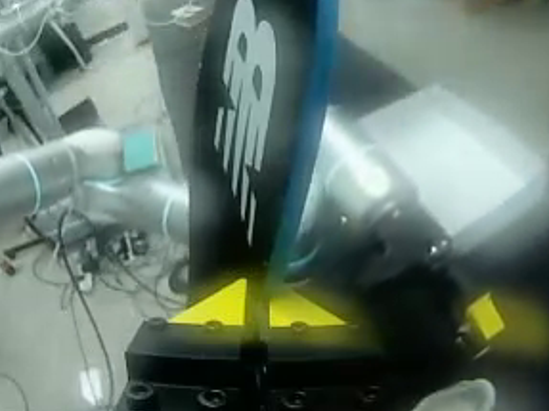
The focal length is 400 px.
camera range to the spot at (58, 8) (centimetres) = 137
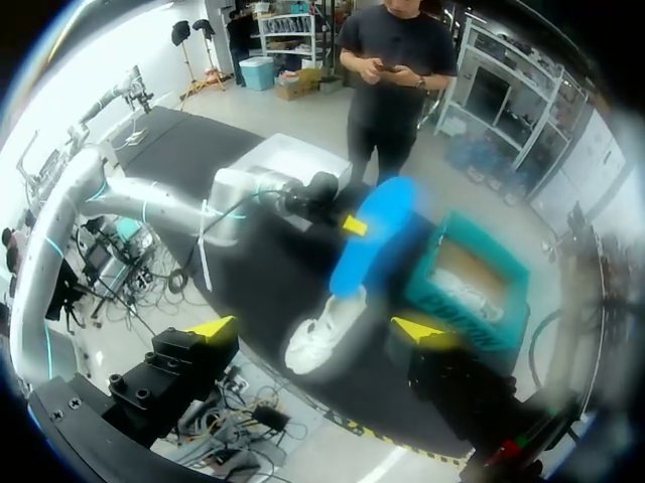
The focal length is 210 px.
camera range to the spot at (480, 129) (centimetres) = 179
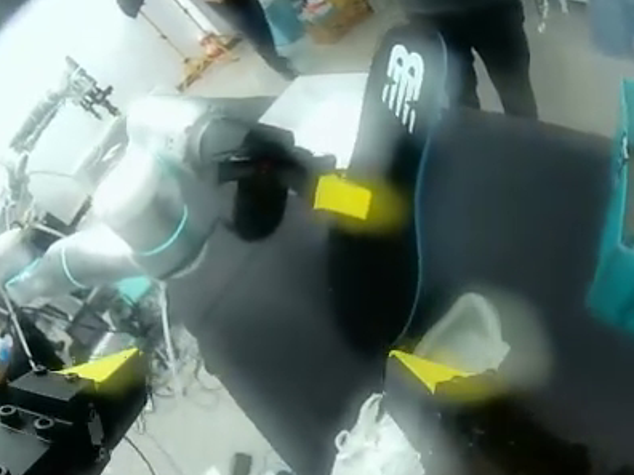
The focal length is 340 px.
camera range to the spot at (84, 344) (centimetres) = 161
